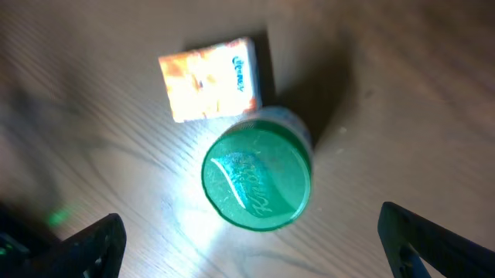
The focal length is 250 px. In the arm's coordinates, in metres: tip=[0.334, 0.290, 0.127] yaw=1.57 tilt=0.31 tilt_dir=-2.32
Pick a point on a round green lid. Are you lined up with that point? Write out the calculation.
Round green lid: at (257, 163)
Spot straight below the gripper: (266, 179)
Error right in the image ~ -0.005 m
Error up in the image ~ 0.009 m
Image right, in the arm's axes = (cos(yaw), sin(yaw)) = (cos(1.57), sin(1.57)) = (0.001, 1.000)
Image up, in the arm's axes = (-sin(yaw), cos(yaw)) = (-1.000, 0.001)
Move = error right * image right + error up * image up = -0.005 * (0.001, 1.000) + 0.009 * (-1.000, 0.001) = (-0.009, -0.005) m
Target = tip + move = (0.334, 0.290) + (-0.009, -0.005) = (0.325, 0.285) m
Distance to move = sqrt((-0.009)**2 + (-0.005)**2) = 0.010 m
Lined up (within 0.02 m)? 0.010 < 0.02, so yes
